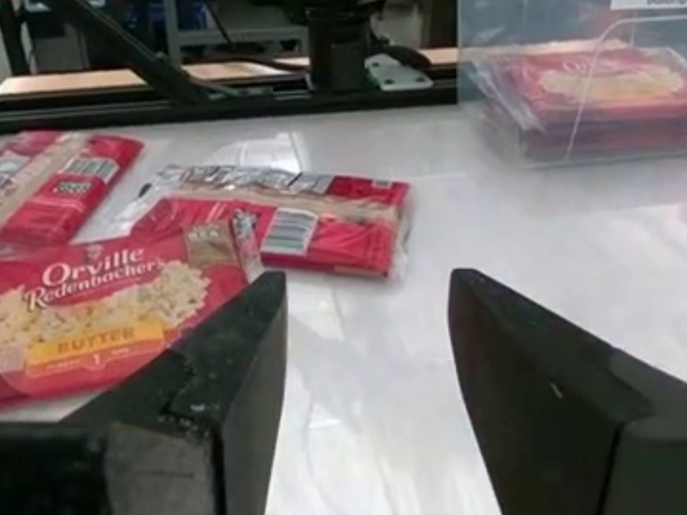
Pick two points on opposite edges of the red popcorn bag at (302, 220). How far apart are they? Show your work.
Real size ≈ 17.2 cm
Endpoints: (131, 204), (405, 230)
Apparent size = √((405 − 131)² + (230 − 204)²) = 275 px
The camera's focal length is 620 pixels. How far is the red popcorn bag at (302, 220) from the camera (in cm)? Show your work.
Depth = focal length × real size ÷ apparent size = 620 × 17.2 ÷ 275 = 38.8 cm
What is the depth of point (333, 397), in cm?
26.4
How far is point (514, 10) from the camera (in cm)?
40.6
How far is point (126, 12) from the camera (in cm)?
239.4
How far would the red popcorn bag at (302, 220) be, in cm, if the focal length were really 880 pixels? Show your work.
Depth = focal length × real size ÷ apparent size = 880 × 17.2 ÷ 275 = 55.0 cm
